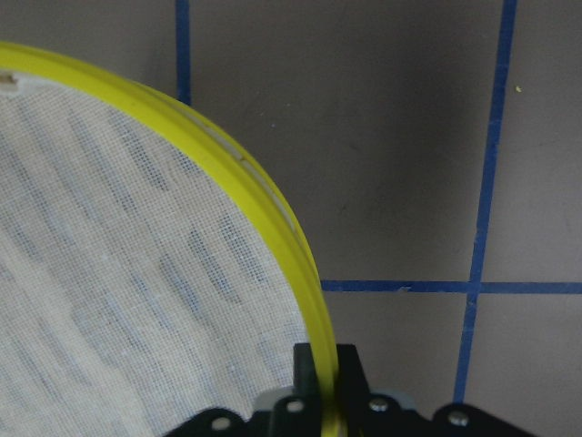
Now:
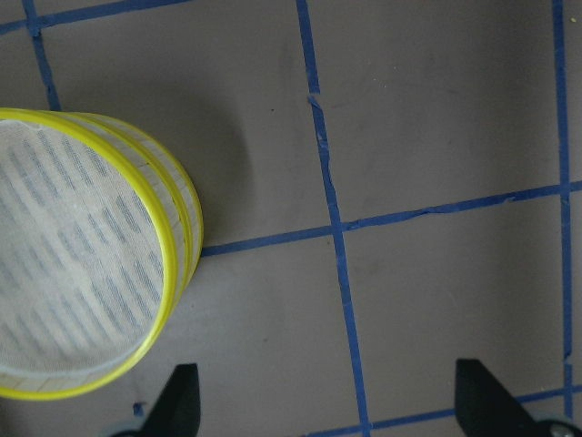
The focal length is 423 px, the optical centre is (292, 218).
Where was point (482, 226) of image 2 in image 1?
[367, 312]
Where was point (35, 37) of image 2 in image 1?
out of view
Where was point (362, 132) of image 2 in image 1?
hidden
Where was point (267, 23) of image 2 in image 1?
[135, 16]
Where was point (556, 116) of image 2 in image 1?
[478, 201]
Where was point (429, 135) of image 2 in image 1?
[319, 194]
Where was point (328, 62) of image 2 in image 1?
[206, 80]
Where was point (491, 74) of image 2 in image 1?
[406, 135]
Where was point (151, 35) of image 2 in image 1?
out of view
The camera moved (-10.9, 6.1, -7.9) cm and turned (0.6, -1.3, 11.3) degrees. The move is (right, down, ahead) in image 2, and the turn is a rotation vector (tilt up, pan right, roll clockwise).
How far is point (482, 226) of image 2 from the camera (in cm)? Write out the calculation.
Same point in image 1: (367, 312)
Lens distortion: small
With the camera's turn undone = (367, 312) rotated by (-0.6, 1.3, -11.3) degrees = (395, 299)
Parallax in x = 395 - 482 = -87 px
Pixels from centre = 395 - 292 = 103 px
Depth = (focal length * move right - pixels from centre * move ahead) / parallax = (423 * (-10.9) - 103 * (-7.9)) / (-87) = (-4610.7 - (-813.7)) / (-87) = -3797 / (-87) = 43.6 cm
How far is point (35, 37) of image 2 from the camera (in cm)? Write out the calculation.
Same point in image 1: out of view, so can't triangulate
Depth ~ 38.1 cm
